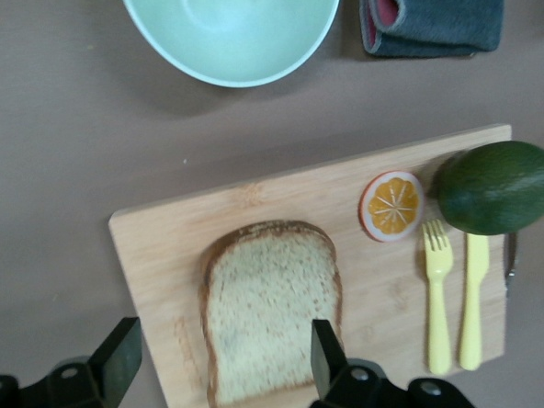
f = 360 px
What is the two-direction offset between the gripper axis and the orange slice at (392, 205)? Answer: The sideways and vertical offset from the gripper's axis to the orange slice at (392, 205) is 12.4 cm right and 4.4 cm up.
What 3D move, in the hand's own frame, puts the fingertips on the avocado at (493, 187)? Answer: Measured from the fingertips in gripper coordinates, the avocado at (493, 187) lies 17.6 cm right, 6.2 cm up and 8.2 cm forward.
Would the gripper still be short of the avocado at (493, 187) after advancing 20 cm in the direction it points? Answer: Nope
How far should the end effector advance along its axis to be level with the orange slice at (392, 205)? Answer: 12.3 cm ahead.
